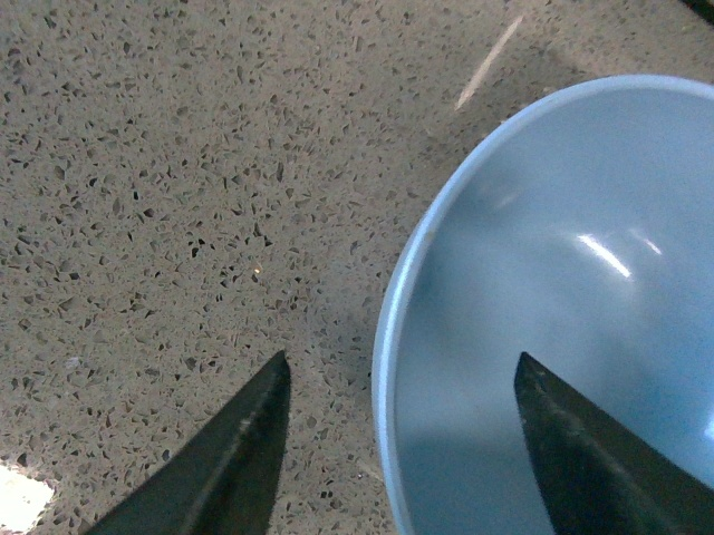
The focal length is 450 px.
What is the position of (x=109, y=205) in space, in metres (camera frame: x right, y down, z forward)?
(-0.065, -0.018, 0.116)

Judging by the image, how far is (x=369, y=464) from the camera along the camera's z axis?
132 mm

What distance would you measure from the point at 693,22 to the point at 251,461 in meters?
0.222

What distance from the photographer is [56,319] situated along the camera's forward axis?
11.1cm

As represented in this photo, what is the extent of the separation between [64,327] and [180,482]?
2.76 inches

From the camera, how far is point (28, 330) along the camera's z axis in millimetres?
109

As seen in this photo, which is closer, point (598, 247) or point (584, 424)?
point (584, 424)

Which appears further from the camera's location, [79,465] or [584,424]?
[79,465]

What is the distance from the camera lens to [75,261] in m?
0.113

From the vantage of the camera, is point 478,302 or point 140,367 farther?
point 478,302

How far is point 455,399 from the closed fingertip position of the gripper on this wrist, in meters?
0.037

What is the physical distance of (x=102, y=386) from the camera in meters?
0.113

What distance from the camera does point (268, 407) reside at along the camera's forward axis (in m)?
0.081

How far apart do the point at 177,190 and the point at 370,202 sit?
0.180ft

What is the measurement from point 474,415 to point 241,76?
0.119 metres

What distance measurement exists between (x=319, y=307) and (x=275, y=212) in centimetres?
3.0

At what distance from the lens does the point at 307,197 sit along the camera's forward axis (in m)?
0.130

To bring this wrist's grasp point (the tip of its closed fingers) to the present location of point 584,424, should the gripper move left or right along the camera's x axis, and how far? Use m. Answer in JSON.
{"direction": "right", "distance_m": 0.030}

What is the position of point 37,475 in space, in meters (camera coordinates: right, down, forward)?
(-0.078, 0.049, 0.107)

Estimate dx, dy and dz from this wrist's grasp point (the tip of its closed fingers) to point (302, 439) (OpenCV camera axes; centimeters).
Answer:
(-2.4, 2.6, 2.6)

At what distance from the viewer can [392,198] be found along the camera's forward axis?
13.6 cm

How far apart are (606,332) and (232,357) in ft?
0.397

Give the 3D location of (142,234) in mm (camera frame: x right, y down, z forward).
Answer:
(-57, -10, 118)

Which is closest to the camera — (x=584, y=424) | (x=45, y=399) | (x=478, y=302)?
(x=584, y=424)

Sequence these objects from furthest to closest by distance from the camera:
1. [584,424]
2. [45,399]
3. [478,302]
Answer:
[478,302], [45,399], [584,424]

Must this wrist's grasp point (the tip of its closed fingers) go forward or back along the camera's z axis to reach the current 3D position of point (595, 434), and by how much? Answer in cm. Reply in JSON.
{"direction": "back", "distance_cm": 2.9}

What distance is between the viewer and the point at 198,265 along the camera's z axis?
12.1 cm
